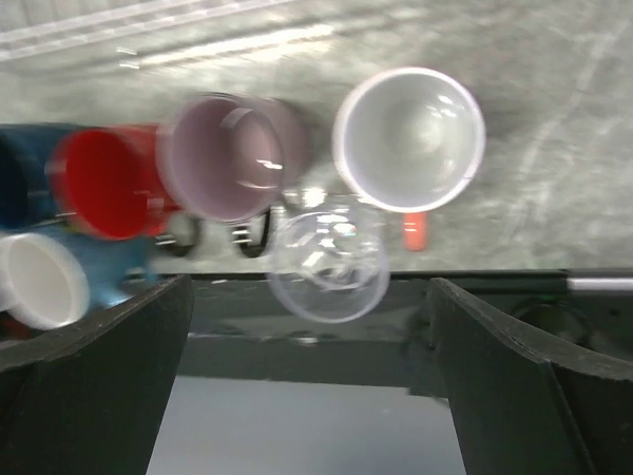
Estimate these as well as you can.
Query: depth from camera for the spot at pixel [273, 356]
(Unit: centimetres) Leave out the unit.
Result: 42.8
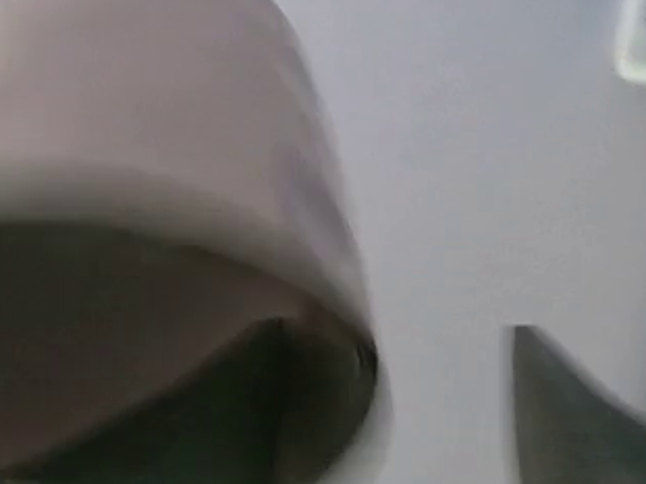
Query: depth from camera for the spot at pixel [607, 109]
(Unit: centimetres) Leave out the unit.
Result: 70.2
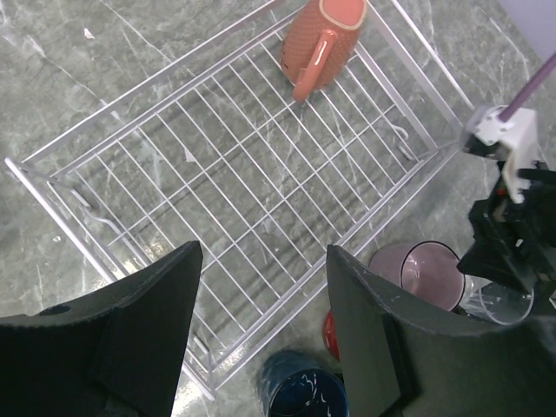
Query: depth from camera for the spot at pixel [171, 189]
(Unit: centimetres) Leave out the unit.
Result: 42.1
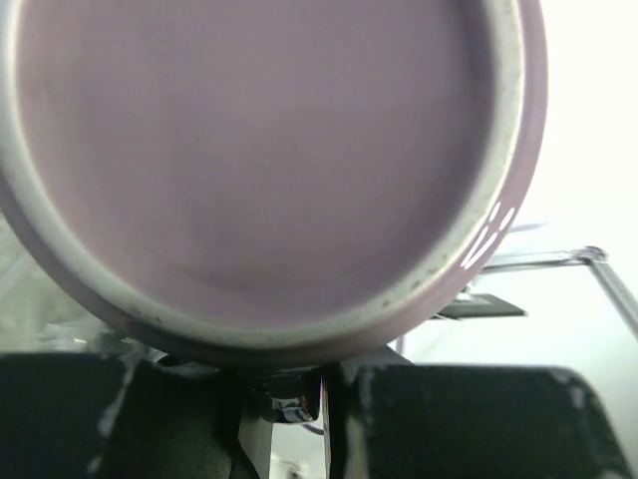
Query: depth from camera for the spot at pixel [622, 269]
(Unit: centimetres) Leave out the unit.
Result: 89.3
